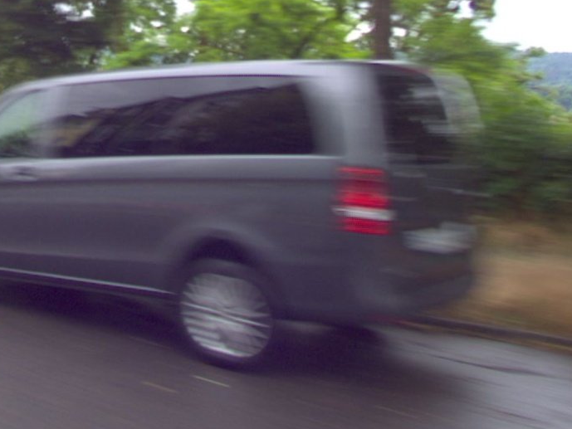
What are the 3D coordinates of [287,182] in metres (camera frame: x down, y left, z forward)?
(-0.18, 0.00, 5.00)

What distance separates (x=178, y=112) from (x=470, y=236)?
6.41 ft

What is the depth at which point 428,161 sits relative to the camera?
5108 millimetres

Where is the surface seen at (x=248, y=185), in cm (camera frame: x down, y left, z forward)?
(-16, 22, 510)

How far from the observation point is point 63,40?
10382mm

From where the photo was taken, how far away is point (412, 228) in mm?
5084

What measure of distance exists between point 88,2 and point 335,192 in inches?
289

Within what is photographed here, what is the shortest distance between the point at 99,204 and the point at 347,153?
6.05ft

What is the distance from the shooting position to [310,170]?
490cm

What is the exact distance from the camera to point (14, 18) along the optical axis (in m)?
10.1

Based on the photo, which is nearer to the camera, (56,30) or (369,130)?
(369,130)

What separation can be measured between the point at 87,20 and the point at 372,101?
21.8ft

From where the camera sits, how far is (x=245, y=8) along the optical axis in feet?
54.0

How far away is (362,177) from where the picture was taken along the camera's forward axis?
4.76 meters

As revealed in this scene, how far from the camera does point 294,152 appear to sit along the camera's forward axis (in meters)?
5.22

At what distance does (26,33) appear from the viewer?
10.3 metres

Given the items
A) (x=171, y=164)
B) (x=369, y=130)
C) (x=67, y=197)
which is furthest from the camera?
(x=67, y=197)

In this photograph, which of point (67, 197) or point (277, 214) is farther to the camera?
point (67, 197)

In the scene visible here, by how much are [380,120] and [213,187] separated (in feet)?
3.55

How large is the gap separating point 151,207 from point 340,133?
1372mm

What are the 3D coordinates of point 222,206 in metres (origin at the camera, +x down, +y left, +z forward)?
(-0.04, 0.39, 5.20)

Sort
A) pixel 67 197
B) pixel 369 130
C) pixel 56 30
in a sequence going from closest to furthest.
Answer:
1. pixel 369 130
2. pixel 67 197
3. pixel 56 30

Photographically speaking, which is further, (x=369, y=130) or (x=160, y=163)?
(x=160, y=163)
